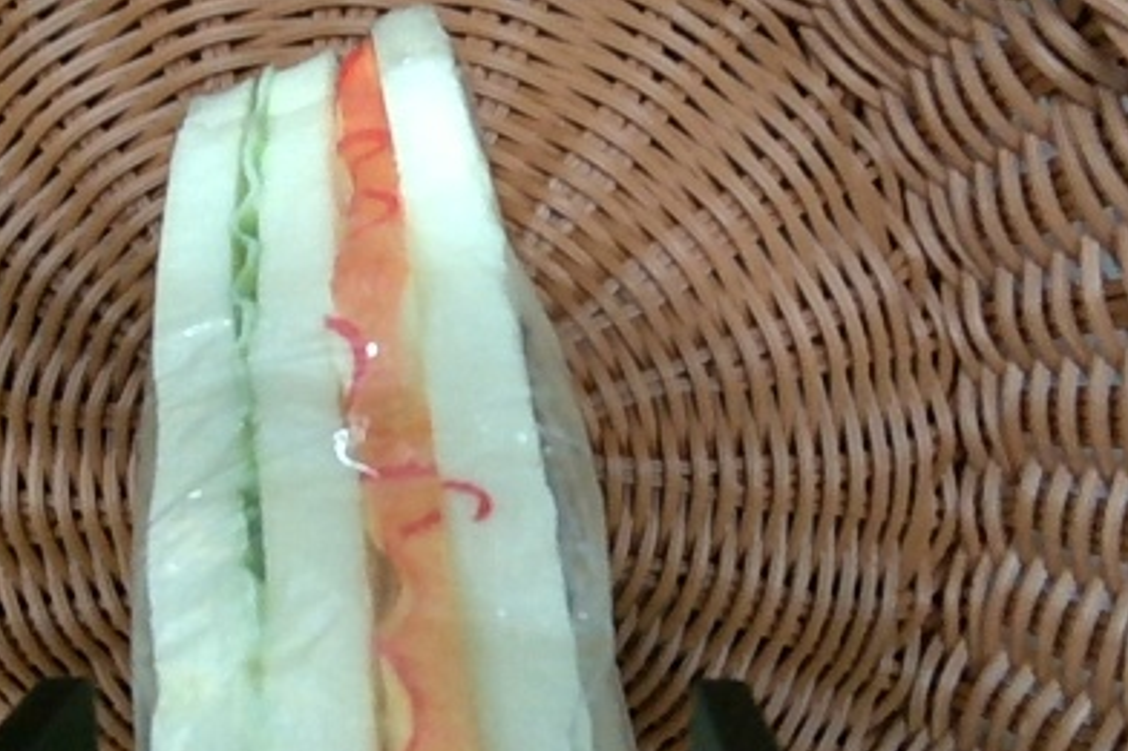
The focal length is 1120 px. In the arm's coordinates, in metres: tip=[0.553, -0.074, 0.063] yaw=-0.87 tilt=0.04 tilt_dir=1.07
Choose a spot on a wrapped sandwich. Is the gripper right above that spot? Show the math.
Wrapped sandwich: at (378, 599)
Spot straight below the gripper: (402, 709)
Gap right in the picture ~ 0.001 m
Gap up in the picture ~ 0.029 m
Picture right, in the arm's axes = (cos(yaw), sin(yaw)) = (cos(-0.87), sin(-0.87)) = (0.645, -0.764)
Picture up, in the arm's axes = (-sin(yaw), cos(yaw)) = (0.764, 0.645)
Move = gap right * picture right + gap up * picture up = 0.001 * (0.645, -0.764) + 0.029 * (0.764, 0.645) = (0.023, 0.018) m
Goal = tip + move = (0.553, -0.074) + (0.023, 0.018) = (0.576, -0.056) m
Length of the move = sqrt(0.023**2 + 0.018**2) = 0.029 m
Lined up (within 0.02 m)? 0.029 >= 0.02, so no
